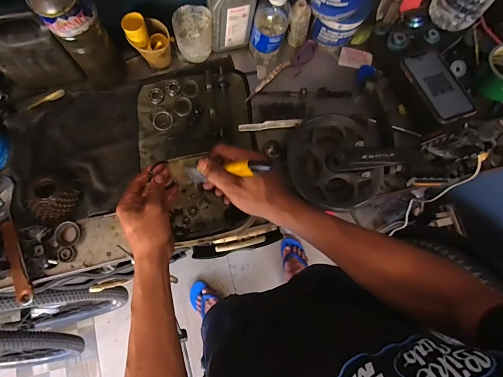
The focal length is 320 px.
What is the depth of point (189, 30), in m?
0.587
